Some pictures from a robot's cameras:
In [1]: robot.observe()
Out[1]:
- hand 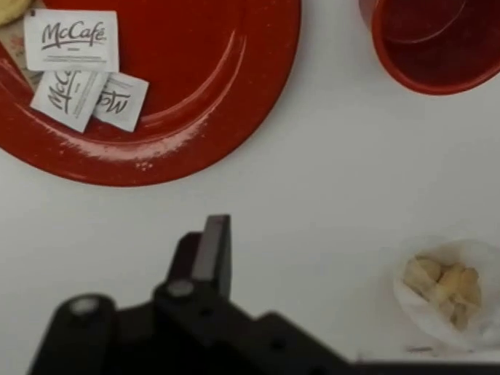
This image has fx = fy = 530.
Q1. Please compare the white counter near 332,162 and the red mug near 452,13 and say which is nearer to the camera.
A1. red mug

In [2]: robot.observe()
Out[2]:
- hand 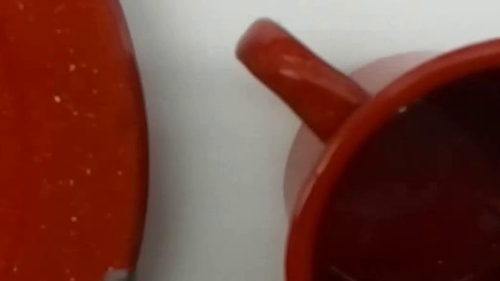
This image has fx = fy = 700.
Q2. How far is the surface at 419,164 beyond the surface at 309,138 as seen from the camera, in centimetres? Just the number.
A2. 2.9

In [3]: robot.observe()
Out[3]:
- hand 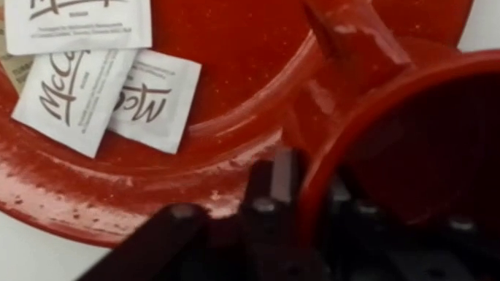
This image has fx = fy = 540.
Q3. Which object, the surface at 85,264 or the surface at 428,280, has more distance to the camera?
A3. surface at 85,264

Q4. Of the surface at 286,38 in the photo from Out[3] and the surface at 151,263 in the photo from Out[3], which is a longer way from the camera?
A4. surface at 286,38 in the photo from Out[3]

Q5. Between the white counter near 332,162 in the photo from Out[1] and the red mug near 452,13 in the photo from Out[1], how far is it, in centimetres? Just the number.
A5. 14.1

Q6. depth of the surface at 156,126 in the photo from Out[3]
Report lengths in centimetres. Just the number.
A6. 23.7

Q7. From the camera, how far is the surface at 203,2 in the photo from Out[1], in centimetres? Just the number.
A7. 36.9

